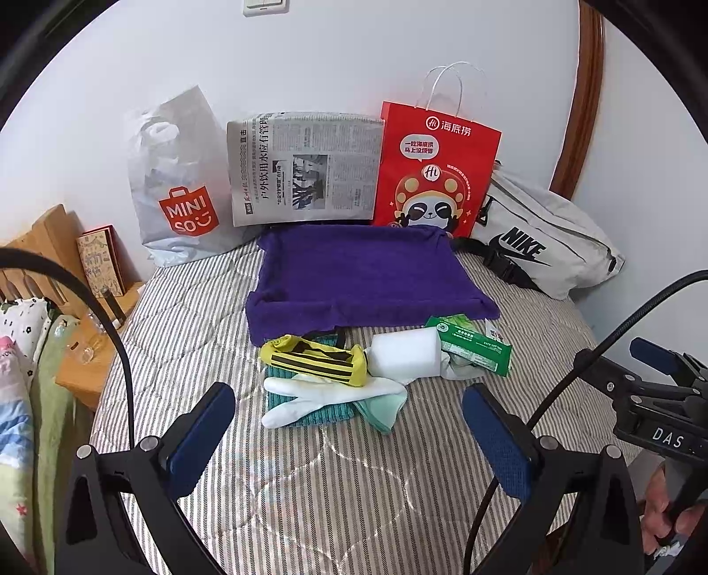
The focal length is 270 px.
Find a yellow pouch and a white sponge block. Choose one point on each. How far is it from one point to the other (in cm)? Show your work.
Yellow pouch: pixel (350, 366), depth ≈ 25.4 cm
White sponge block: pixel (402, 356), depth ≈ 29.7 cm
Offset across the image ≈ 5.8 cm
Depth offset = 29.7 - 25.4 = 4.3 cm
Straight-line distance = √(offset across the image² + depth offset²) = √(5.8² + 4.3²) = 7.2 cm
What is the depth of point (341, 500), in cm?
21.9
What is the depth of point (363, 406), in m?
0.282
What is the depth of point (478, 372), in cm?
33.7
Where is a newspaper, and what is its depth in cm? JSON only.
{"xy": [296, 166], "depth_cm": 42.2}
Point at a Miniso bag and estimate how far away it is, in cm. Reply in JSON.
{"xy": [178, 164], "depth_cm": 28.8}
